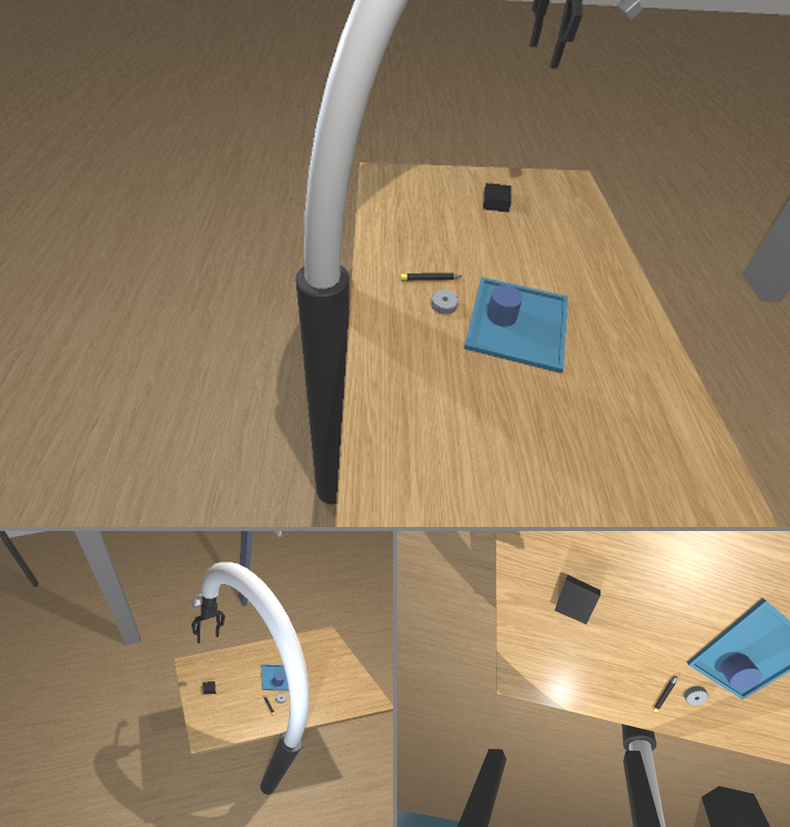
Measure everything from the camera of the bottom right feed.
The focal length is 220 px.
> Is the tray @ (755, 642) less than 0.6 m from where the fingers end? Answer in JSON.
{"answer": true}
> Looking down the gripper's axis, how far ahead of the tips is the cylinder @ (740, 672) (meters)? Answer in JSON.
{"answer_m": 0.240}
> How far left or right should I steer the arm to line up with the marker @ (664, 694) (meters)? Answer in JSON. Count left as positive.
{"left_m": -0.201}
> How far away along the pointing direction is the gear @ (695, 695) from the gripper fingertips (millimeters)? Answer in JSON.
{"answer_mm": 276}
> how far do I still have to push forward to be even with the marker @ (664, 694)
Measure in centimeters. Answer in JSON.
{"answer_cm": 28.4}
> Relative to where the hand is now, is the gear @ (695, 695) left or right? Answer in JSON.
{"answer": "right"}
